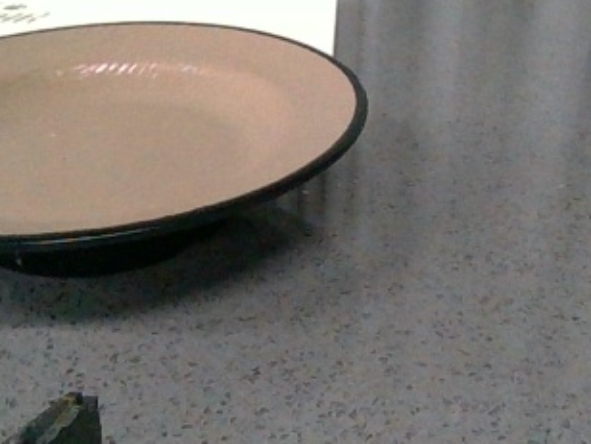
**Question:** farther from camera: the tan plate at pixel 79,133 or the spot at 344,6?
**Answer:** It's the spot at 344,6.

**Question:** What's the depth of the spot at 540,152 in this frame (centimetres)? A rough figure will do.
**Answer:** Approximately 38 cm.

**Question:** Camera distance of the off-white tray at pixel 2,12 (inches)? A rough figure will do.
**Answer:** Its depth is about 24 in.

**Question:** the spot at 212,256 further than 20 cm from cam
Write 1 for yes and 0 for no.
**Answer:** 1

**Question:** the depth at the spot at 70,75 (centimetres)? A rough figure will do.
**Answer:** I'd say 39 cm.

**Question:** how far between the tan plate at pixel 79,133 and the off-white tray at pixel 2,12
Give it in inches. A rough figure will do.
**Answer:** Around 13 in, point to point.

